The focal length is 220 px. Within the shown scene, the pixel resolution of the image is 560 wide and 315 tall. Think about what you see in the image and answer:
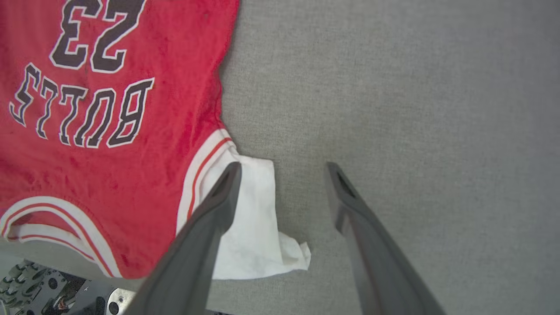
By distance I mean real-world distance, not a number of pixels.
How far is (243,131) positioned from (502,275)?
0.267 metres

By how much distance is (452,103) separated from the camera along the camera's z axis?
0.608ft

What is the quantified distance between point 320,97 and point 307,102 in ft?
0.041

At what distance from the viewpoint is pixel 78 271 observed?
22.4 cm

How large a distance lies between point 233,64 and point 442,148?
0.202 meters

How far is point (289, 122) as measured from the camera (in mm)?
192

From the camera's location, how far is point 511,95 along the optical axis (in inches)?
7.25

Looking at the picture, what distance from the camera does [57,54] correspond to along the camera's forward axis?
8.23 inches

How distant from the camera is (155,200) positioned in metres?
0.196

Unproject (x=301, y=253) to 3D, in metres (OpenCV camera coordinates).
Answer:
(0.020, 0.087, 0.186)

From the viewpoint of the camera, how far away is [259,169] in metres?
0.187

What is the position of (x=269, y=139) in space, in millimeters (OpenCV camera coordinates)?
(-8, -14, 193)

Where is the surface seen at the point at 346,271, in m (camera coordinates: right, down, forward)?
(0.061, 0.105, 0.189)

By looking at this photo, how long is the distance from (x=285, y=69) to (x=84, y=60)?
0.202 meters

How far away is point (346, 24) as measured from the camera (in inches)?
7.64

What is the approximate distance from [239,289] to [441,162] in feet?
0.724

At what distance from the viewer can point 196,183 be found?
0.626 feet

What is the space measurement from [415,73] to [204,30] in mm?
196
